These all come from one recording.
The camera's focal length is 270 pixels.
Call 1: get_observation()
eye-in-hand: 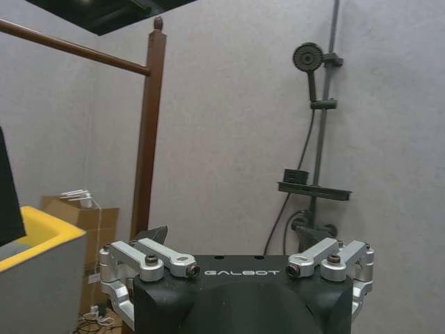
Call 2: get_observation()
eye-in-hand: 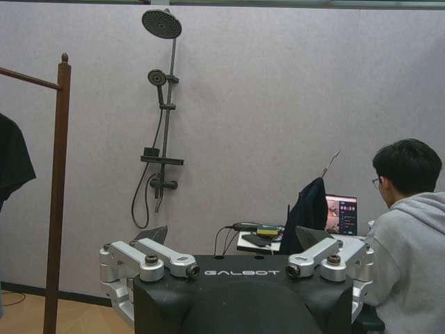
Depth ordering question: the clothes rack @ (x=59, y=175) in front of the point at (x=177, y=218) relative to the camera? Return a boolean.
true
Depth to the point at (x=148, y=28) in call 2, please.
157.3 cm
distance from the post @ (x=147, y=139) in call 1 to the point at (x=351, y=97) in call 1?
89.2 cm
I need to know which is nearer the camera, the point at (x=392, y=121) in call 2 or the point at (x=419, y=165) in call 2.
the point at (x=419, y=165) in call 2
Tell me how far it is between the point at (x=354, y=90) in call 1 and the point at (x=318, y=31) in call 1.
34.1 cm
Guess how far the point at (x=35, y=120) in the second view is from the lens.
205.5 cm
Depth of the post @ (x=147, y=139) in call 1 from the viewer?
72.1 cm
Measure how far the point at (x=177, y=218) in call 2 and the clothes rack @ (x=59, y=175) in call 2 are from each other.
90.1 cm
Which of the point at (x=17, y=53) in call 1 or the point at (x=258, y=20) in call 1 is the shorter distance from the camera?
the point at (x=258, y=20) in call 1
